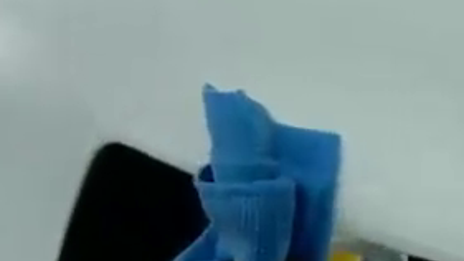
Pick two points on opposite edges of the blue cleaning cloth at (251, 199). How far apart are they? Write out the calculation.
Physical size ~ 4.3 cm
Edges: (196, 186), (333, 218)
Size in pixels = sqrt((333 - 196)**2 + (218 - 186)**2) = 141 px
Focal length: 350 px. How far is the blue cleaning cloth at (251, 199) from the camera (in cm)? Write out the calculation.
Depth = focal length * physical size / size in pixels = 350 * 4.3 / 141 = 10.7 cm
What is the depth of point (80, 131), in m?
0.185
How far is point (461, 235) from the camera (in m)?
0.117
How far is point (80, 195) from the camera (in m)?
0.170
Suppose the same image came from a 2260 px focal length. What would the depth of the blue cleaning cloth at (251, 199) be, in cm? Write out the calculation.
Depth = focal length * physical size / size in pixels = 2260 * 4.3 / 141 = 68.9 cm
